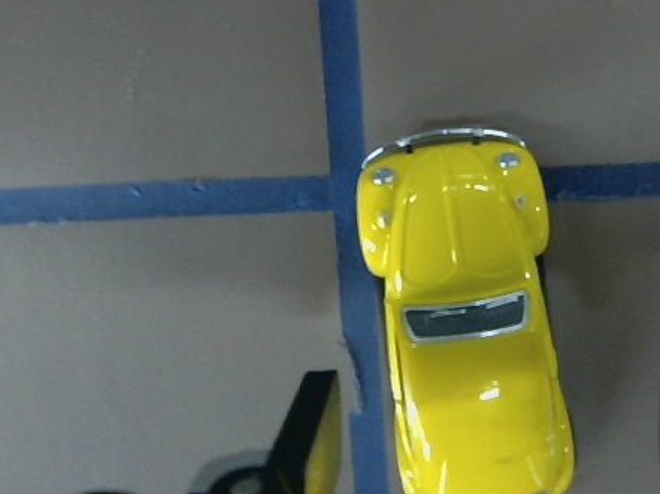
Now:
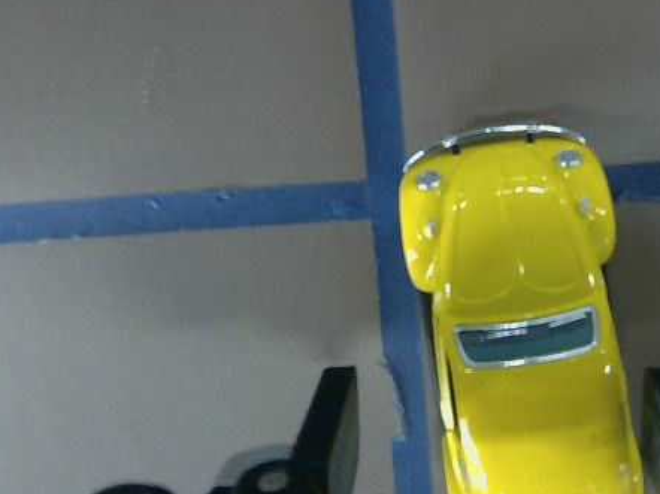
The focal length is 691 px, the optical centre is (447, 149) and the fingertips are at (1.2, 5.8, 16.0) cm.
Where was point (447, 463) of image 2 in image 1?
[397, 433]
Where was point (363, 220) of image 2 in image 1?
[325, 211]
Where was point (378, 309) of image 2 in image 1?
[338, 292]
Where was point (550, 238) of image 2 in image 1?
[489, 229]
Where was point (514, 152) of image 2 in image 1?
[460, 153]
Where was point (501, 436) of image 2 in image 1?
[442, 406]
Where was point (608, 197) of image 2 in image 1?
[542, 195]
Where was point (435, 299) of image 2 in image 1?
[387, 283]
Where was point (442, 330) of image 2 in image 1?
[392, 310]
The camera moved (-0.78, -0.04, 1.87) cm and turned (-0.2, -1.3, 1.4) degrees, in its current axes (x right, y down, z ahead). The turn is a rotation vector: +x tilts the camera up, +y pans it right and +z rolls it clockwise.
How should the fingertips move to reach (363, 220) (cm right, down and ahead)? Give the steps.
Match in image 1: (325, 211)
Lens distortion: small
Without the rotation = (325, 211) rotated by (0.2, 1.3, -1.4) degrees = (343, 211)
Parallax in x = 343 - 363 = -20 px
Pixels from centre = 343 - 447 = -104 px
Depth = (focal length * move right - pixels from centre * move ahead) / parallax = (691 * (-0.78) - (-104) * 1.87) / (-20) = (-538.98 - (-194.48)) / (-20) = -344.5 / (-20) = 17.2 cm
Right of the camera = (x - centre x) * depth / focal length = (363 - 447) * 17.2 / 691 = -2.1 cm
Down from the camera = (y - centre y) * depth / focal length = (220 - 149) * 17.2 / 691 = 1.8 cm
Offset = (right, down, depth) - fingertips = (-2.1, 1.8, 17.2) - (1.2, 5.8, 16.0) = (-3.3, -4.0, 1.2) cm
If I closed now, would that point be between the fingertips? no
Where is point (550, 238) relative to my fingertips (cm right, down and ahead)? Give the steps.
Match in image 1: (489, 229)
Lens distortion: small
Without the rotation = (489, 229) rotated by (0.2, 1.3, -1.4) degrees = (507, 225)
Parallax in x = 507 - 550 = -43 px
Pixels from centre = 507 - 447 = 60 px
Depth = (focal length * move right - pixels from centre * move ahead) / parallax = (691 * (-0.78) - 60 * 1.87) / (-43) = (-538.98 - 112.2) / (-43) = -651.18 / (-43) = 15.1 cm
Right of the camera = (x - centre x) * depth / focal length = (550 - 447) * 15.1 / 691 = 2.3 cm
Down from the camera = (y - centre y) * depth / focal length = (238 - 149) * 15.1 / 691 = 1.9 cm
Offset = (right, down, depth) - fingertips = (2.3, 1.9, 15.1) - (1.2, 5.8, 16.0) = (1.1, -3.9, -0.9) cm
If I closed now, would that point be between the fingertips? no
